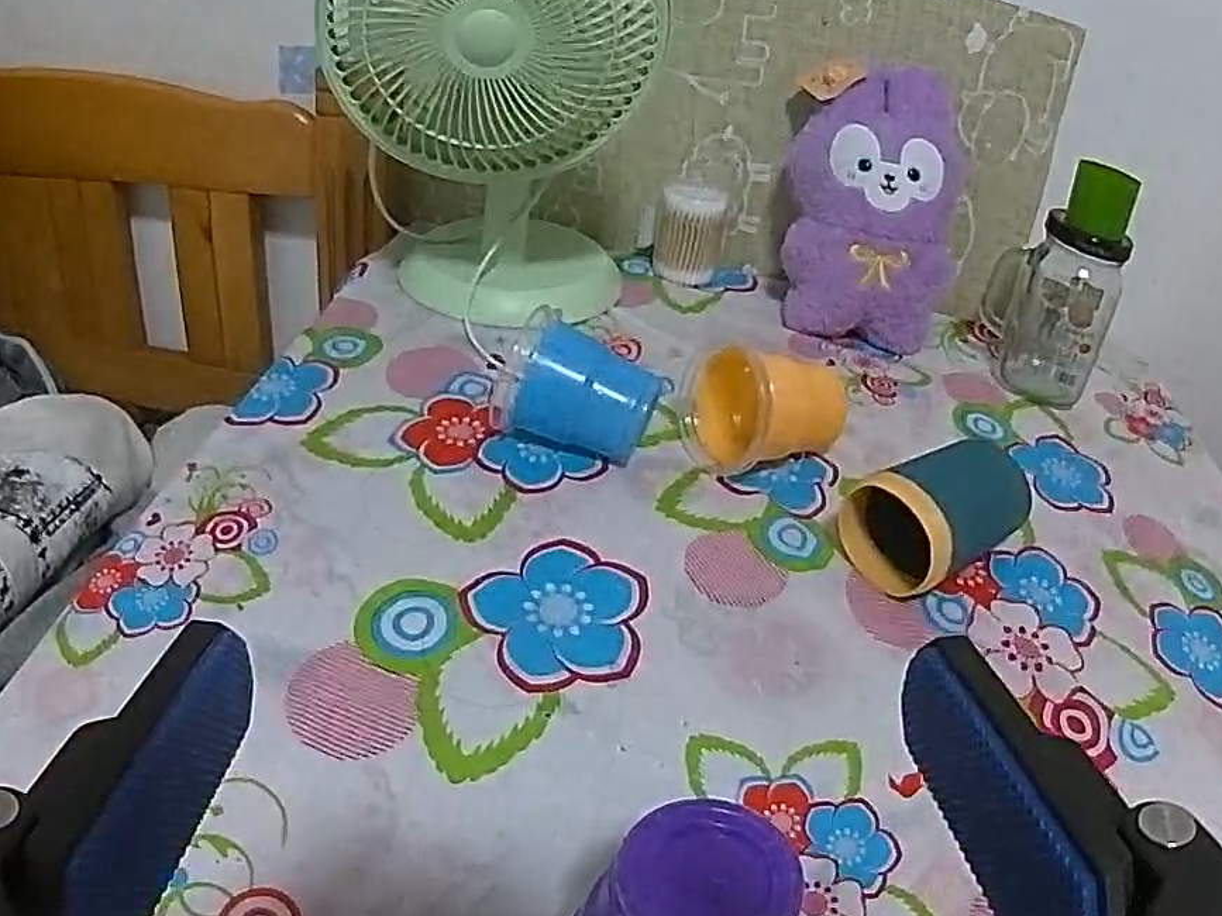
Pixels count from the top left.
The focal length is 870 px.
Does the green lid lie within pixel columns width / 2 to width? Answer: Yes.
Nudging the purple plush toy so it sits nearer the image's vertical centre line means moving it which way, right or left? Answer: Left.
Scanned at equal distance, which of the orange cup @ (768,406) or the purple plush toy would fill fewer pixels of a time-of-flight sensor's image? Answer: The orange cup.
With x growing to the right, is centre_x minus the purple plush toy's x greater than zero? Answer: No.
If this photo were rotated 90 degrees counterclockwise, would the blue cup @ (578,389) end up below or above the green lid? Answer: Below.
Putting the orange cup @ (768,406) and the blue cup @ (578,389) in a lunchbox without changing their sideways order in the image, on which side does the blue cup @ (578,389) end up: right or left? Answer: Left.
